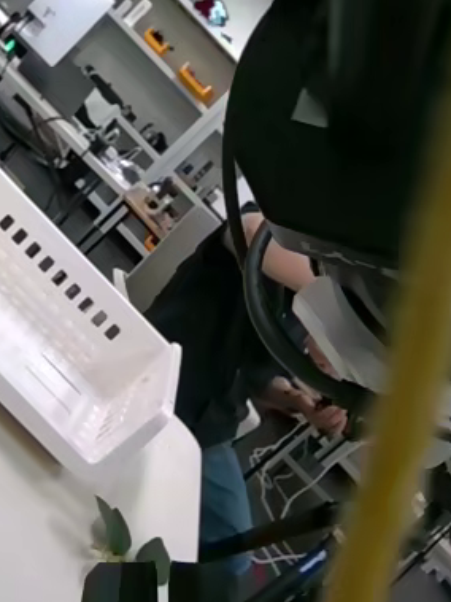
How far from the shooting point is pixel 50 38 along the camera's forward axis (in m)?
2.74

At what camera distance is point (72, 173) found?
4.03 metres

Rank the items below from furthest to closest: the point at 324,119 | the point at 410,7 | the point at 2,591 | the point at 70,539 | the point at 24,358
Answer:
the point at 24,358
the point at 70,539
the point at 2,591
the point at 324,119
the point at 410,7

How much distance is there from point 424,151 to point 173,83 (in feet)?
19.33

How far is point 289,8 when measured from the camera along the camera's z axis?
4.59 inches

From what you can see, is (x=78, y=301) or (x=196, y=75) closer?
(x=78, y=301)

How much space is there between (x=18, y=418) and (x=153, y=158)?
5269 millimetres

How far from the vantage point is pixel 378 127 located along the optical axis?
10.6 centimetres

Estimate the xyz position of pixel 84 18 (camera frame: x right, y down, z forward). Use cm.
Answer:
(-64.3, -130.3, 275.0)

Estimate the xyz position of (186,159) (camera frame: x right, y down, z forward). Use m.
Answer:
(-0.362, -1.313, 5.712)

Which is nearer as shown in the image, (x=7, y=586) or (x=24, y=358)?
(x=7, y=586)

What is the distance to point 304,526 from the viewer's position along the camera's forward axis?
1.32 meters

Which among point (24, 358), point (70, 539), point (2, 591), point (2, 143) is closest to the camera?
point (2, 591)

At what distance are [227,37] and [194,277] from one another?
4.88 meters

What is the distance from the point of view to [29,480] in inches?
21.77

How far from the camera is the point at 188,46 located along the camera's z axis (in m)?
5.59

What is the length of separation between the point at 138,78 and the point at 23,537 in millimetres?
5641

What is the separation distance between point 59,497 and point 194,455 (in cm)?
40.6

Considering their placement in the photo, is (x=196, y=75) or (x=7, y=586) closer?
(x=7, y=586)

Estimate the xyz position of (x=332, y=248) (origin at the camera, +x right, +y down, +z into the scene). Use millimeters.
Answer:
(19, -9, 113)

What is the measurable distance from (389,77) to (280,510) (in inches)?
156.04

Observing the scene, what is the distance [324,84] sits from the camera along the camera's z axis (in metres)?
0.11

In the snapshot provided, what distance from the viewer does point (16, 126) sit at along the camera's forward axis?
12.470ft
